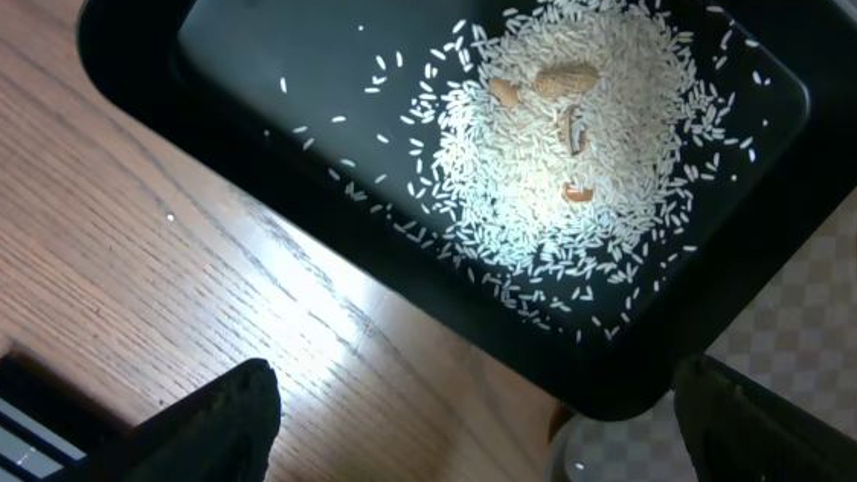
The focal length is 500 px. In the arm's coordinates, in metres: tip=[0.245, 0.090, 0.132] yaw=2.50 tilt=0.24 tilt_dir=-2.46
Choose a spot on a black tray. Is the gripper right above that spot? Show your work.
Black tray: pixel (180, 69)
Where the gripper would land: (454, 213)
Error right in the picture ≈ -0.119 m
Error up in the picture ≈ 0.064 m
Picture right, in the arm's axes = (cos(yaw), sin(yaw)) = (cos(2.50), sin(2.50)) = (-0.801, 0.598)
Picture up, in the arm's axes = (-sin(yaw), cos(yaw)) = (-0.598, -0.801)
Move = error right × picture right + error up × picture up = -0.119 × (-0.801, 0.598) + 0.064 × (-0.598, -0.801) = (0.057, -0.122) m
New position = tip + move = (0.245, 0.090) + (0.057, -0.122) = (0.302, -0.032) m
Length of the move = √(0.057² + (-0.122)²) = 0.135 m
Lined up (within 0.02 m)? 0.135 ≥ 0.02, so no
